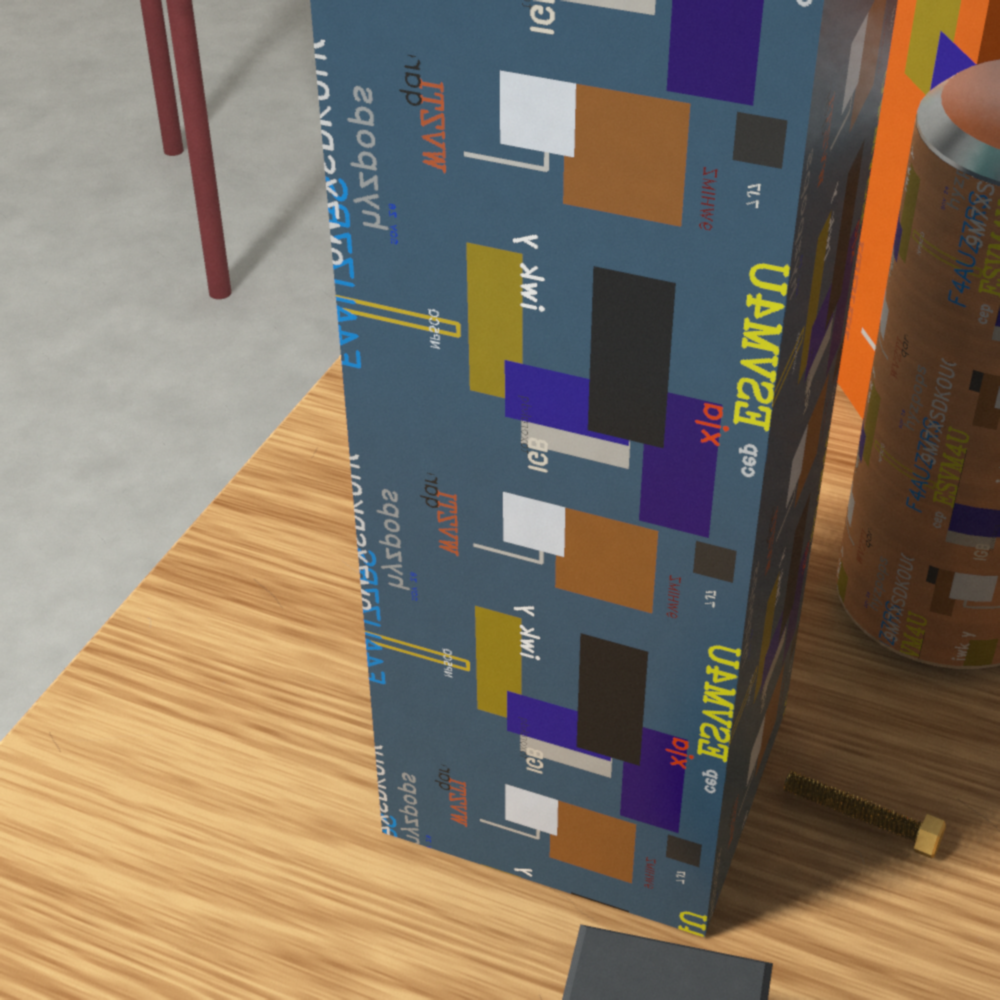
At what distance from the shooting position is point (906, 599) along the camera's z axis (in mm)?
374

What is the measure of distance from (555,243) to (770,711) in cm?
14.3

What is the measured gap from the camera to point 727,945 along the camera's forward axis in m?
0.329

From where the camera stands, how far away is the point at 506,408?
26.2 cm

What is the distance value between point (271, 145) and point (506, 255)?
212.8 centimetres

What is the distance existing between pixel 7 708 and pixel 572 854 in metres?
1.253

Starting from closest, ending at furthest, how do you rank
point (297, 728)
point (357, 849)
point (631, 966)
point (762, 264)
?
point (762, 264) → point (631, 966) → point (357, 849) → point (297, 728)

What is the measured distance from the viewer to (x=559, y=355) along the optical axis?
0.823 feet

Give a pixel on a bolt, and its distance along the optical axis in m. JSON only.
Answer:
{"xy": [870, 813], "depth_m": 0.348}

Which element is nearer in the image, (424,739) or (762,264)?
(762,264)

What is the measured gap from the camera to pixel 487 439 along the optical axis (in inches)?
10.53

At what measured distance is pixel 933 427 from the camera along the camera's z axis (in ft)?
1.125

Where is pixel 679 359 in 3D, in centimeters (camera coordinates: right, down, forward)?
(2.7, -2.1, 24.3)

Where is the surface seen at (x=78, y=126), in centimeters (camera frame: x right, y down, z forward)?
(-60.8, -53.9, 234.2)

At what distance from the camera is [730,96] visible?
213mm

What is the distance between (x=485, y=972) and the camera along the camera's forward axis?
1.064 ft

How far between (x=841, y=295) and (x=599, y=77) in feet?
0.283

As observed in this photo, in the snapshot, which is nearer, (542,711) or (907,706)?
(542,711)
